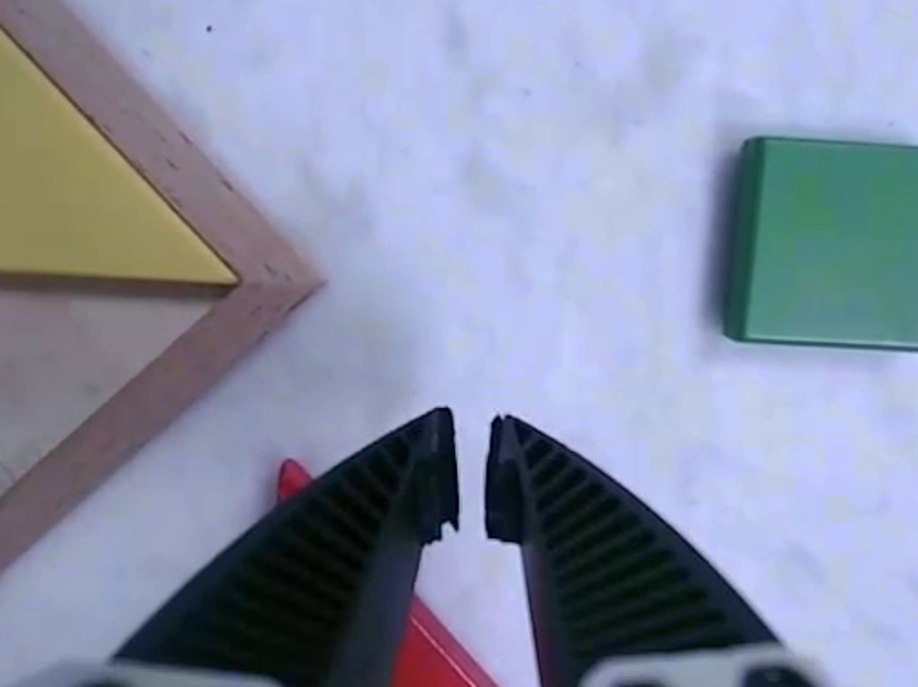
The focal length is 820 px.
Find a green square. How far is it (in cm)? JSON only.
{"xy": [844, 241], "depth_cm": 13.8}
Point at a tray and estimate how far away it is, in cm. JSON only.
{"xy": [135, 377], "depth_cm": 14.3}
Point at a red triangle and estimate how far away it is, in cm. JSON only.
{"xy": [450, 684], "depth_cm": 15.0}
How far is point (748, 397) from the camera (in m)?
0.152
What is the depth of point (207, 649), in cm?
8.2
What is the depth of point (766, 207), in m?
0.137
